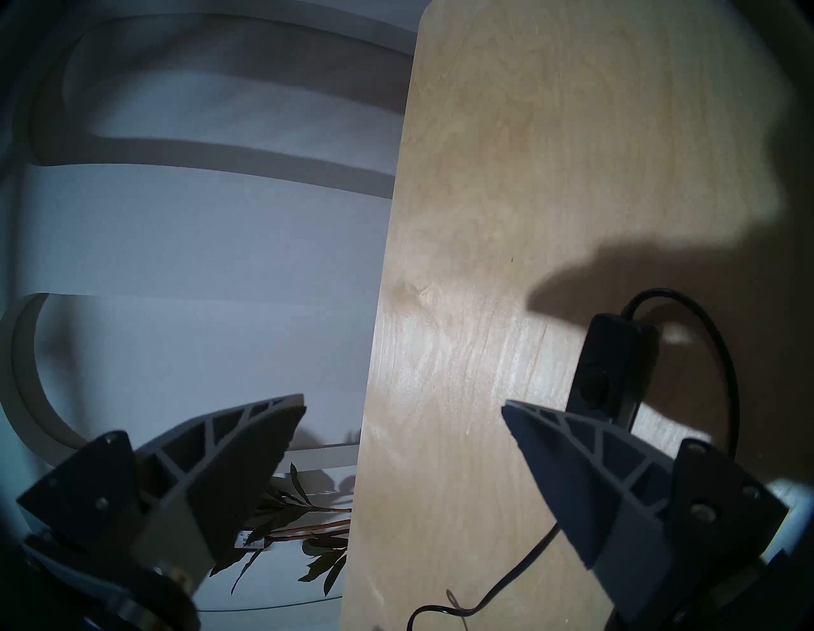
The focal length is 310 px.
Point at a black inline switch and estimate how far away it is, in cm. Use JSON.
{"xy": [620, 349], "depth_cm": 10.8}
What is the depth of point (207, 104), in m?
1.18
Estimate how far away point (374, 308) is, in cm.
143.9
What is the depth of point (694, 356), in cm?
9.7
